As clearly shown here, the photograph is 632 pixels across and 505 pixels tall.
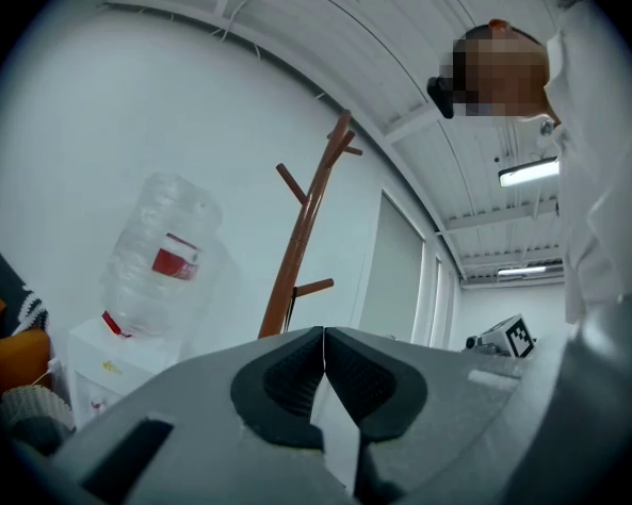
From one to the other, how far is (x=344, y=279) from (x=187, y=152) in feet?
3.707

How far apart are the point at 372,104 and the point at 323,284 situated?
5.905ft

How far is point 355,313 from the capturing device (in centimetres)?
105.9

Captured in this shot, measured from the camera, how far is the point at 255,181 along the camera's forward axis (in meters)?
0.766

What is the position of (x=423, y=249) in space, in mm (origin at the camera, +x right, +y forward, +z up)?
(1813, 2394, 41)

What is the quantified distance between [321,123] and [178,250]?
1.361 metres

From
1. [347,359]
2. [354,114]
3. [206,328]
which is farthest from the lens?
[354,114]

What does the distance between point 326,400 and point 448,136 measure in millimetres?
2549

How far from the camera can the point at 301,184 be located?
0.928 metres

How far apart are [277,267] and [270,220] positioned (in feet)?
0.804

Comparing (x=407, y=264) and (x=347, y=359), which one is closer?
(x=347, y=359)

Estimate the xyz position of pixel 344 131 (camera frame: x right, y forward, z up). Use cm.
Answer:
(8.3, 40.7, 36.1)

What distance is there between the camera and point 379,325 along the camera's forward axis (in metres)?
1.419

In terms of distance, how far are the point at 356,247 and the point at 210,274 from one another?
91.6 cm

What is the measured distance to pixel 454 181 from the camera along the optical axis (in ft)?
5.144

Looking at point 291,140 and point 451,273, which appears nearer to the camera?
point 291,140

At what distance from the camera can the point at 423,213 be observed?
212.0cm

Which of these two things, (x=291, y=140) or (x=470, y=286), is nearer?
(x=291, y=140)

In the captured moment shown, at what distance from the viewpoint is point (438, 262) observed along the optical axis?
2851 mm

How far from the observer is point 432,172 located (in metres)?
1.598

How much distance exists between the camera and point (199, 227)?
0.416 m

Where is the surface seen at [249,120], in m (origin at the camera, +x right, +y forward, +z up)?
(-0.403, 0.765, 0.783)

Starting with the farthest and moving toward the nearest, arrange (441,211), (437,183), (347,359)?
(441,211)
(437,183)
(347,359)
